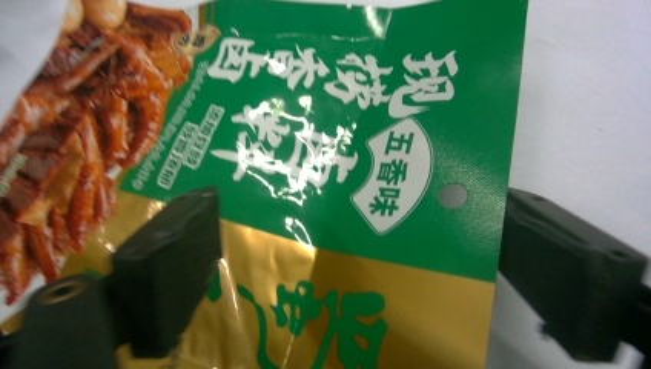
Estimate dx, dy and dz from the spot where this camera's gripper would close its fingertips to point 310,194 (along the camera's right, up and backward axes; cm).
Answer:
(-1.4, 0.3, -0.3)

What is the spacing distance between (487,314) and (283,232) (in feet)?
0.209

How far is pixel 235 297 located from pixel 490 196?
0.083 metres

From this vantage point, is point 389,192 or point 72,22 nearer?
point 389,192

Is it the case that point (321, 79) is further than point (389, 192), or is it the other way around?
point (321, 79)

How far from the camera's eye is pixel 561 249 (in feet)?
0.210

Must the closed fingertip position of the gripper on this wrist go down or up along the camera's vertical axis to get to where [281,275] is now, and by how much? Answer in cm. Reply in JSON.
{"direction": "down", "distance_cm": 2.3}

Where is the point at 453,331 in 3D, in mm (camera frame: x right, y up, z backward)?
(32, -36, -82)

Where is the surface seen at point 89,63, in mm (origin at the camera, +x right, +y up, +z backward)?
(-116, 60, -164)

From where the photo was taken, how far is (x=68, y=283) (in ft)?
0.203

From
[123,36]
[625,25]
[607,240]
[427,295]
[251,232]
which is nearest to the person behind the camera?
[607,240]

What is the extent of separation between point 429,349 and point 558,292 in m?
0.033

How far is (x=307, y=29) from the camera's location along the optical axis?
141 mm

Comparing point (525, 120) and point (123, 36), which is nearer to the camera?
point (525, 120)

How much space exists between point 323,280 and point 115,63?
0.143 metres

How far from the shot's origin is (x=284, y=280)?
0.350 feet

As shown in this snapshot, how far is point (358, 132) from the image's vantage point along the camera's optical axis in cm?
12.2

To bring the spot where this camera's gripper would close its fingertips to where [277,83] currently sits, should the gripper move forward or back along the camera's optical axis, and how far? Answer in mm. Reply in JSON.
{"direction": "forward", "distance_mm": 20}

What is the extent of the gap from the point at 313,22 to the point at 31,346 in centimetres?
13.7

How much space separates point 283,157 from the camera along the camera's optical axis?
121 mm

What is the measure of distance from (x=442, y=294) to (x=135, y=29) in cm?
18.6

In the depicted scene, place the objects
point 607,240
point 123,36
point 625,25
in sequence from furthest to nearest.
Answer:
point 123,36 → point 625,25 → point 607,240

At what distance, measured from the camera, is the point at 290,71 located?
13.4 centimetres

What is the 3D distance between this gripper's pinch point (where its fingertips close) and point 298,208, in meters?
0.018

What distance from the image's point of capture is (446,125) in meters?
0.108

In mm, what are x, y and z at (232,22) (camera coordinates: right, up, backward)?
(-42, 73, -150)

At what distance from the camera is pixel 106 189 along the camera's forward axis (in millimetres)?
129
